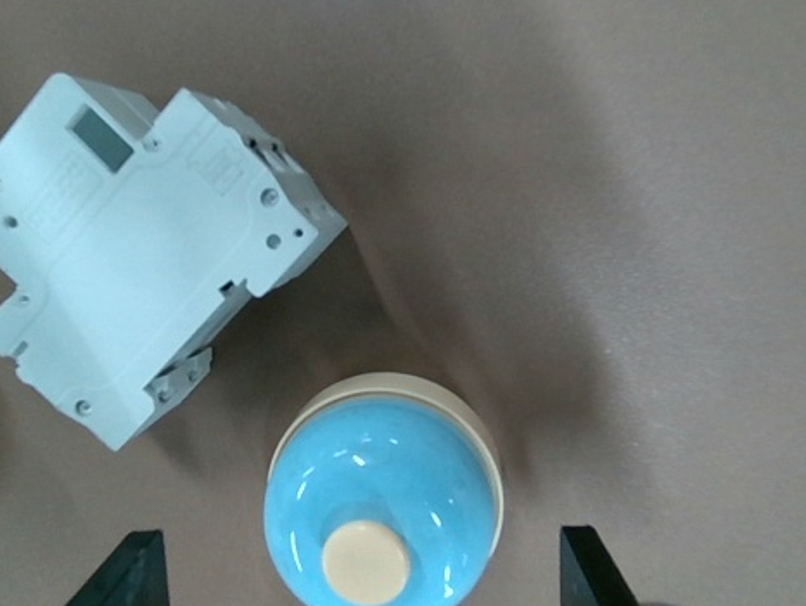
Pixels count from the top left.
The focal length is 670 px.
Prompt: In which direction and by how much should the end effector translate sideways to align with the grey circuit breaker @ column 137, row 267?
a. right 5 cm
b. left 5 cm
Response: b

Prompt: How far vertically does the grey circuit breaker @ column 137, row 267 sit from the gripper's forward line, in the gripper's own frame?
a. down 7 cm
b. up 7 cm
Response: b

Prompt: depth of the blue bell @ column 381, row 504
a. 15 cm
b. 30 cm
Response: a

